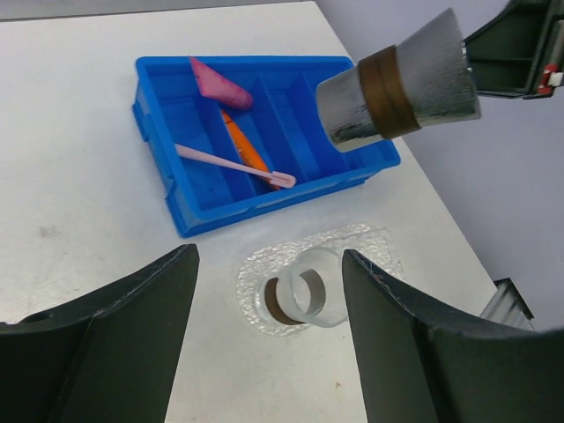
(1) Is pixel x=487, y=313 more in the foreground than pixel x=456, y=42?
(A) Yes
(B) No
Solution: (B) No
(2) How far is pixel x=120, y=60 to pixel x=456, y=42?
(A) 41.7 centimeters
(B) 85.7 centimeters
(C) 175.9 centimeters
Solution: (A) 41.7 centimeters
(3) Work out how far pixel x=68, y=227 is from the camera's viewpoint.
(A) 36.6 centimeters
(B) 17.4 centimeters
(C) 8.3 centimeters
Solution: (A) 36.6 centimeters
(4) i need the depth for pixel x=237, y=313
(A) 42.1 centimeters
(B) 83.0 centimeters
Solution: (A) 42.1 centimeters
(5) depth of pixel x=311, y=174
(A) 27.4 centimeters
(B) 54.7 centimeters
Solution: (B) 54.7 centimeters
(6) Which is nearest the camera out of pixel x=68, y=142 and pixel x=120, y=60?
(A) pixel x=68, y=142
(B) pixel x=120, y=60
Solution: (A) pixel x=68, y=142
